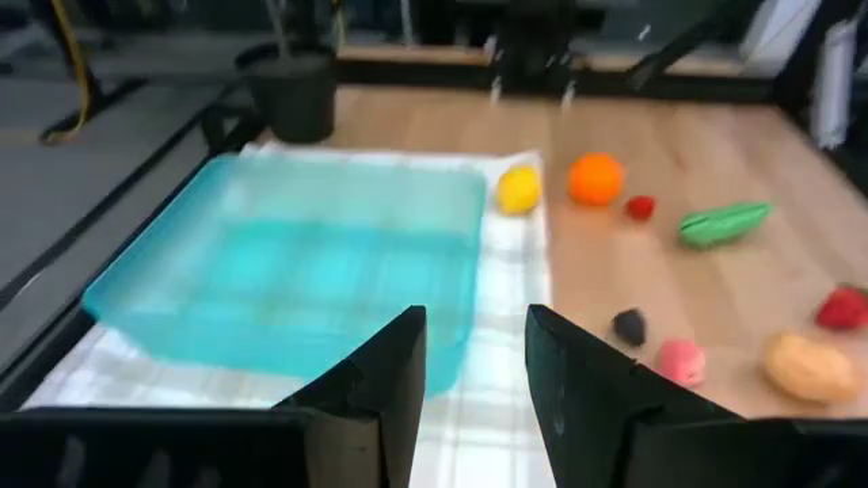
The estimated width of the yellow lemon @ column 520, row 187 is 4 centimetres.
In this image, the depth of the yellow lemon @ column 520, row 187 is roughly 43 centimetres.
